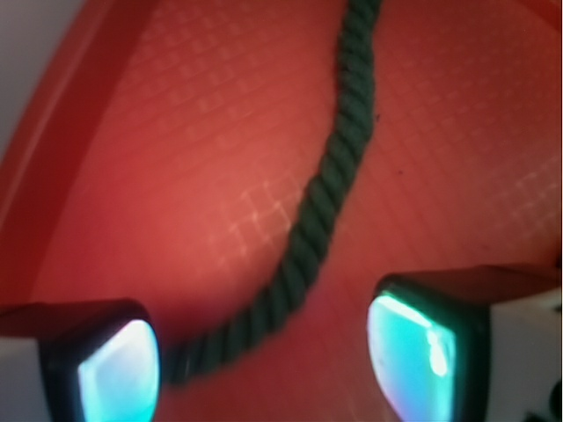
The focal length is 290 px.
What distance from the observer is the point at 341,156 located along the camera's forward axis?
9.9cm

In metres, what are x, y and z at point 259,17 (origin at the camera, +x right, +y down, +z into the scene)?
(-0.003, -0.076, 0.107)

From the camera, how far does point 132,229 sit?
3.75 inches

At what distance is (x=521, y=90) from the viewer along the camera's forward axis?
0.349 feet

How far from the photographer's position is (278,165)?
0.100 m

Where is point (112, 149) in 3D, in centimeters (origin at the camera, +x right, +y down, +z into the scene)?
(-5.4, -2.3, 9.9)

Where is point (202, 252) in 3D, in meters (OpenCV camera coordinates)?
(-0.021, 0.012, 0.095)

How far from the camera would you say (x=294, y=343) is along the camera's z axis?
0.302 feet

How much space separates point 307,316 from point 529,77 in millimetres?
132

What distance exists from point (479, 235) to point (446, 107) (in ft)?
0.158

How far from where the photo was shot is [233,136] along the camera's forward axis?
0.101m

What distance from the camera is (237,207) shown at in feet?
0.319

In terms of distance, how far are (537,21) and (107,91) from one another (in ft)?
0.617

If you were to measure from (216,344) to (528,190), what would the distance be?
0.125 meters

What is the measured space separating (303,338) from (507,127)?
0.109 metres

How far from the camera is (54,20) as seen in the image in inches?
4.14

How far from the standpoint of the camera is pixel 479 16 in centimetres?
11.0
